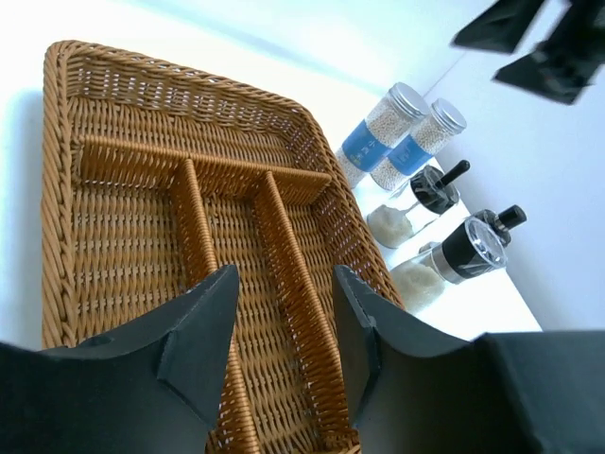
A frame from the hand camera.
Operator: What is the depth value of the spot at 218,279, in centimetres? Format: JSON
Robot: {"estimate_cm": 12.4}
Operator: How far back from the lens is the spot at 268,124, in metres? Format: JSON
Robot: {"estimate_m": 0.478}
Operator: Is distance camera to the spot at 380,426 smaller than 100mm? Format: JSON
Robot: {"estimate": true}
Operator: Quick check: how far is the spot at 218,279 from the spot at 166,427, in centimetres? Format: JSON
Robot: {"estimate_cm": 5.5}
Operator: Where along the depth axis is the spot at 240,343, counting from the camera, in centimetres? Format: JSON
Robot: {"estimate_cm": 30.9}
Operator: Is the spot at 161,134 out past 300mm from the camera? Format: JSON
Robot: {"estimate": true}
